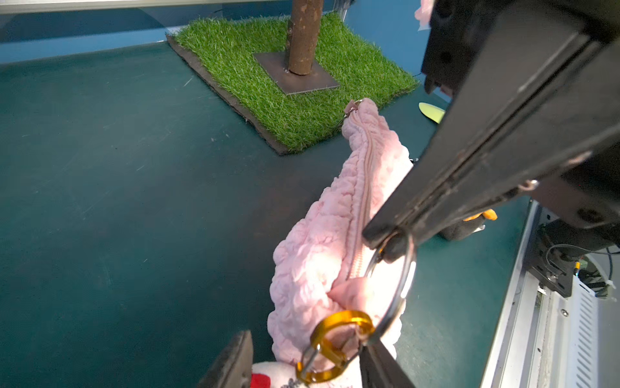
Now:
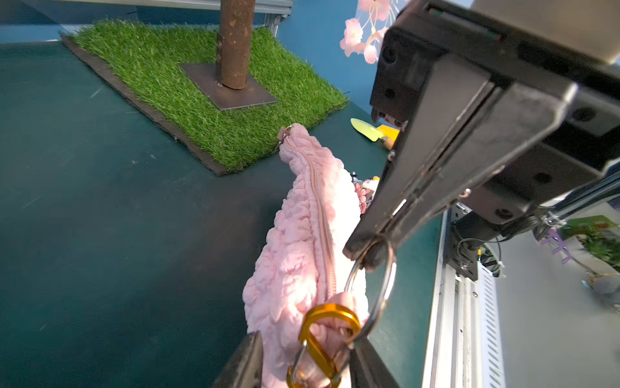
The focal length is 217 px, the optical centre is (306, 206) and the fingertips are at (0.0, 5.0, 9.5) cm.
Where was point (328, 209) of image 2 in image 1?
[375, 192]
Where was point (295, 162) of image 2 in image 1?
[355, 137]
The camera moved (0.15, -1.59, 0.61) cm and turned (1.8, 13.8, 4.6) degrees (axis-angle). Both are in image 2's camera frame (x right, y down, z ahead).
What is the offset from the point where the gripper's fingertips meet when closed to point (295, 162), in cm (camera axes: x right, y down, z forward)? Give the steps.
In image 1: (355, 137)
Lens distortion: small, but non-square pixels can throw off triangulation
Depth by eye ≈ 22.5 cm
Right of the camera ≈ -1.2 cm
Down from the camera ≈ -4.3 cm
From the fingertips = (right, down, depth) − fingertips = (-1.2, -4.3, 22.5) − (0.0, 5.0, 9.5) = (-1.2, -9.3, 13.0) cm
Would closing now pinch that exact spot? no
